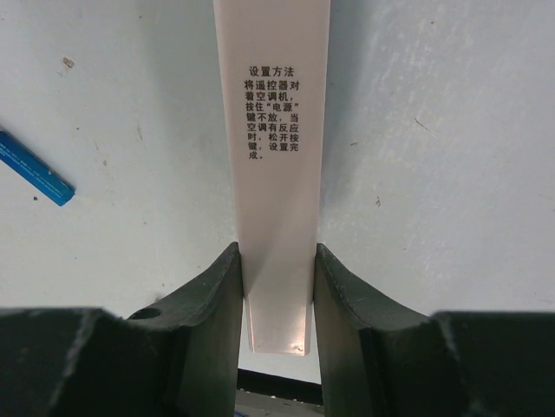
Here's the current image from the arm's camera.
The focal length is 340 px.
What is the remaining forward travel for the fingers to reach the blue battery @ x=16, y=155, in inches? 1.6 inches
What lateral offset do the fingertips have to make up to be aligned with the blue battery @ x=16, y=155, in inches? left: 5.0 inches
